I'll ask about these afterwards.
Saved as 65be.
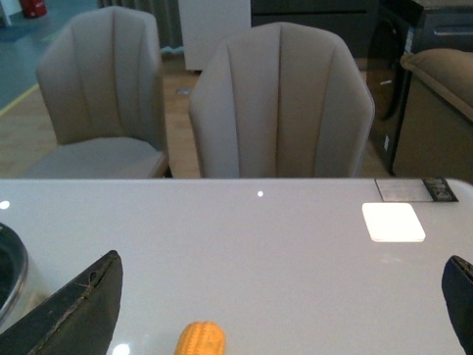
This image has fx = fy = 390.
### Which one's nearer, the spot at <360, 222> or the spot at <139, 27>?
The spot at <360, 222>

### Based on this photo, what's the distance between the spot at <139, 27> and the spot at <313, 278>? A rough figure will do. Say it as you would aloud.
Ninety-six centimetres

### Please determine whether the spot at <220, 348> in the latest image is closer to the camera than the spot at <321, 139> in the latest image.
Yes

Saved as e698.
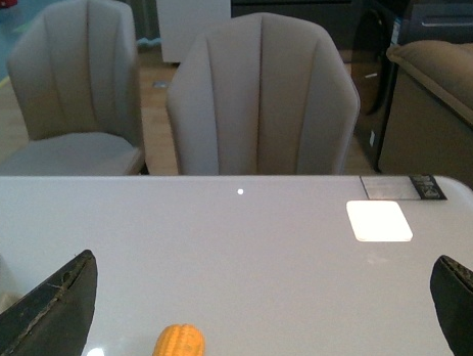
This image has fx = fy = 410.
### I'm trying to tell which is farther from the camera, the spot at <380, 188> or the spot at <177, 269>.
The spot at <380, 188>

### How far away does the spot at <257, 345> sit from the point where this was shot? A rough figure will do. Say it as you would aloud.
Forty-seven centimetres

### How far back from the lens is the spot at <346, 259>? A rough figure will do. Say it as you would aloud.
Sixty-one centimetres

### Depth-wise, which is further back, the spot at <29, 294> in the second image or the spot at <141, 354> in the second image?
The spot at <141, 354> in the second image

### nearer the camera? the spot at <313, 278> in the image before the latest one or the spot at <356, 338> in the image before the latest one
The spot at <356, 338> in the image before the latest one

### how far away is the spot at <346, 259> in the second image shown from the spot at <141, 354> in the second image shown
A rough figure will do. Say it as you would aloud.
Thirty-two centimetres

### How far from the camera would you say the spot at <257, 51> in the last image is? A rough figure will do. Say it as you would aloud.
One hundred centimetres

